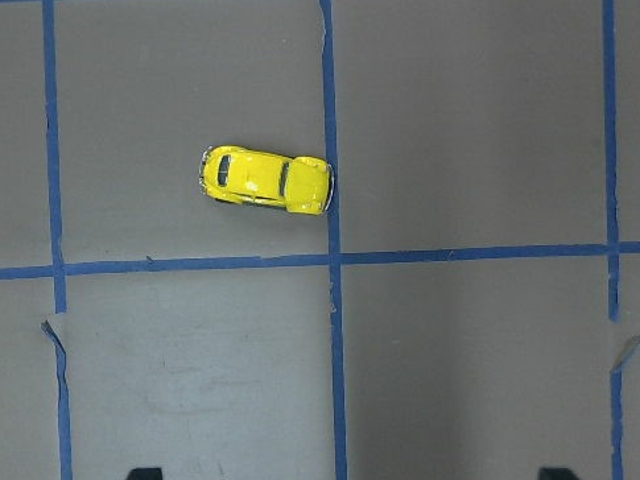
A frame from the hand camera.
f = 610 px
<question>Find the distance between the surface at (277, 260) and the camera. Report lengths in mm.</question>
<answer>~531 millimetres.</answer>
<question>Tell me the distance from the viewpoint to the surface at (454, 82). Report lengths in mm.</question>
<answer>~535 millimetres.</answer>
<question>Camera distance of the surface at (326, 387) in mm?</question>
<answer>~530 millimetres.</answer>
